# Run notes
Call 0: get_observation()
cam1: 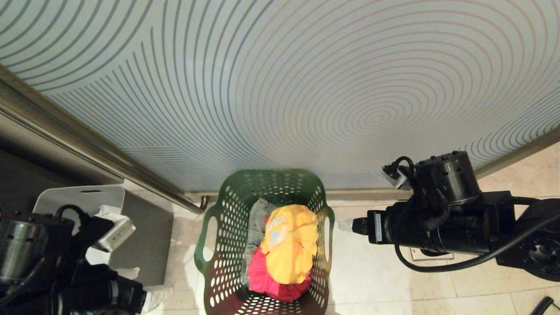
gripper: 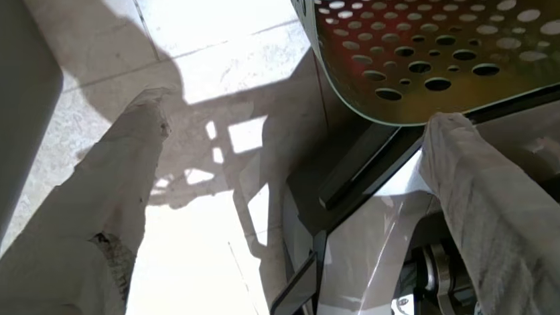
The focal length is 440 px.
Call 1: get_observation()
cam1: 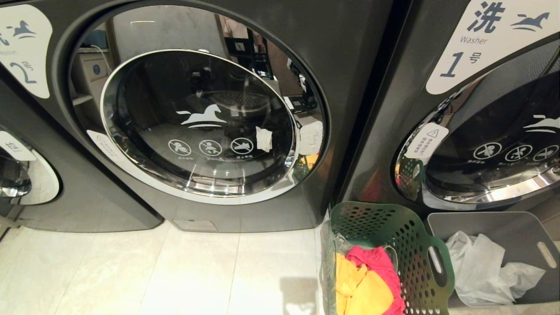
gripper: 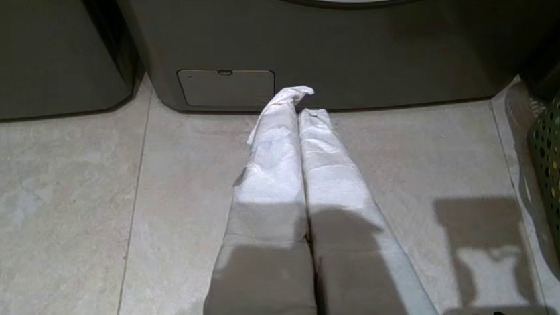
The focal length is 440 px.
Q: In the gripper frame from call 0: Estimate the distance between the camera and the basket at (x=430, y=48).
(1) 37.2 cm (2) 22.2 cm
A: 1
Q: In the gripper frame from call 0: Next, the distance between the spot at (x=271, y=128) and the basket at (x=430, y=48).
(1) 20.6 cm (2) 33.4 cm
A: 2
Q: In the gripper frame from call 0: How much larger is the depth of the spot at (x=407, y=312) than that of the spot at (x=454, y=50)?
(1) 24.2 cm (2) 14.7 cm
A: 1
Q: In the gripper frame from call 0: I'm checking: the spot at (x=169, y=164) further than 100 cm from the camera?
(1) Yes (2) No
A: 2
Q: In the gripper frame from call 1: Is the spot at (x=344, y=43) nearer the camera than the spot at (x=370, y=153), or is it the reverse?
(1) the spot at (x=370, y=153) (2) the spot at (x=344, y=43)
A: 2
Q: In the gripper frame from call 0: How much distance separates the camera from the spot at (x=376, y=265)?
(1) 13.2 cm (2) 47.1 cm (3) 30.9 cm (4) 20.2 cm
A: 2
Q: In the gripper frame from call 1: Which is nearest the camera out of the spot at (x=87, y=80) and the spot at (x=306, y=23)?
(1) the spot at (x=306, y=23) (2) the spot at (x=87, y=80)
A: 1
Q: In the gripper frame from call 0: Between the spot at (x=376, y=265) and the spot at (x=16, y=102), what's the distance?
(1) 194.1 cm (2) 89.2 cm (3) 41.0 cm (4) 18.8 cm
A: 3
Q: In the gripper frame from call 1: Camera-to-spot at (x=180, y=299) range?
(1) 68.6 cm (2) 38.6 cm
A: 1
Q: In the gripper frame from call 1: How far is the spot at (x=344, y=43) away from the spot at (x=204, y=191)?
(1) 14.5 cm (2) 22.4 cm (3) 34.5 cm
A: 3
